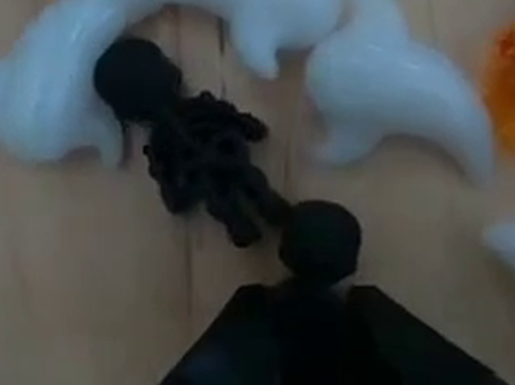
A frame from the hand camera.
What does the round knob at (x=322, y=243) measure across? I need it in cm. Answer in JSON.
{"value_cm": 1}
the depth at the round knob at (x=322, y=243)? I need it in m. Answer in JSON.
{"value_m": 0.10}
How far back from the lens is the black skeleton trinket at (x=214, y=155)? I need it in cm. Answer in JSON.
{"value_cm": 10}
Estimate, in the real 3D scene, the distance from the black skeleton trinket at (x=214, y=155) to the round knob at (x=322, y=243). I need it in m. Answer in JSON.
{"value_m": 0.02}
